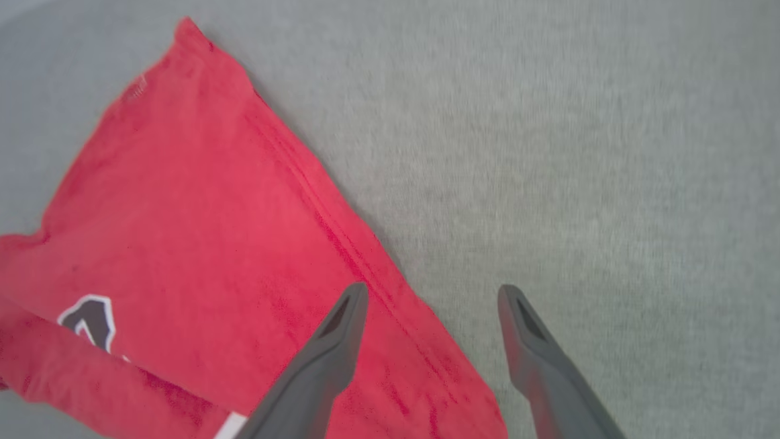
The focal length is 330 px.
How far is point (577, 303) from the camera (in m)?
0.15
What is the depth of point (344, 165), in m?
0.19
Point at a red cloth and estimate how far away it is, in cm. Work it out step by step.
Location: (202, 230)
Opposite edges: (107, 435), (364, 223)
Apparent size = sqrt((364 - 107)^2 + (435 - 223)^2) = 333 px
True size: about 18.4 cm
Distance = focal length * true size / apparent size = 330 * 18.4 / 333 = 18.2 cm
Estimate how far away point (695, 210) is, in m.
0.15
